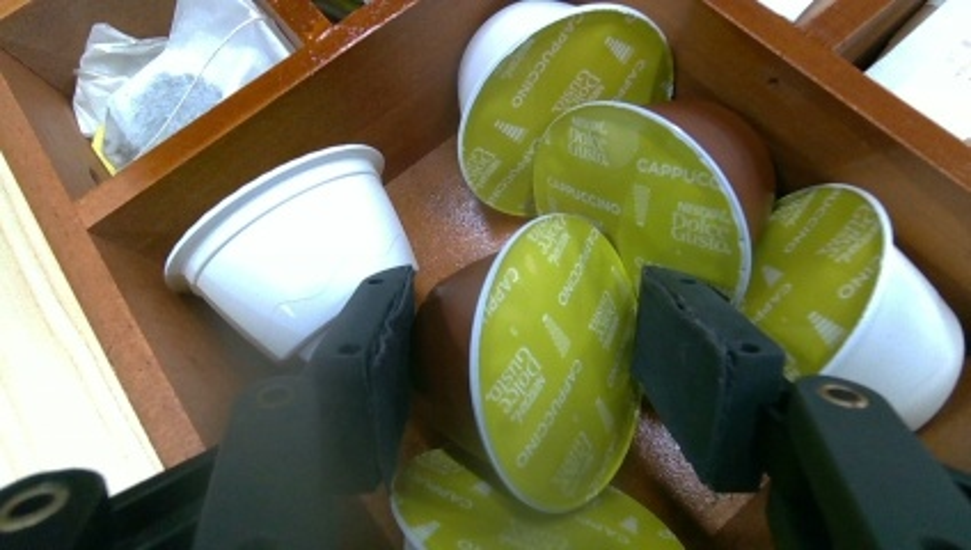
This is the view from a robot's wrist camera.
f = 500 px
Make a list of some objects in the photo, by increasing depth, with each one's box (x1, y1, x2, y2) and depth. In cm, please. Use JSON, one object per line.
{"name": "wooden box", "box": [0, 0, 971, 548], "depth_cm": 11.2}
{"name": "tea bag", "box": [101, 0, 293, 170], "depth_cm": 11.7}
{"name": "tea bag", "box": [73, 23, 167, 138], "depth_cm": 12.5}

